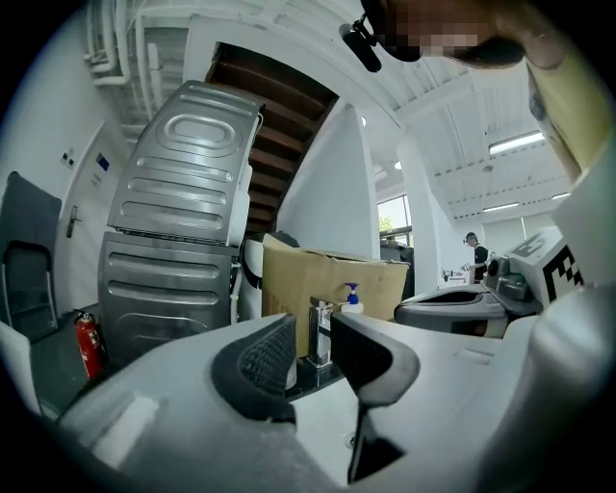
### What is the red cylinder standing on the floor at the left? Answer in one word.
Extinguisher

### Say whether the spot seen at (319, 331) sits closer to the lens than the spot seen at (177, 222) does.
yes

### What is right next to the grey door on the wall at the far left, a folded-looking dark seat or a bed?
The dark chair is next to the door.

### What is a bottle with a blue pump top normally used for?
It is used to dispense a liquid such as soap or lotion by pressing the pump.

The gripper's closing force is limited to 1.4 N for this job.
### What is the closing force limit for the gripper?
1.4 N

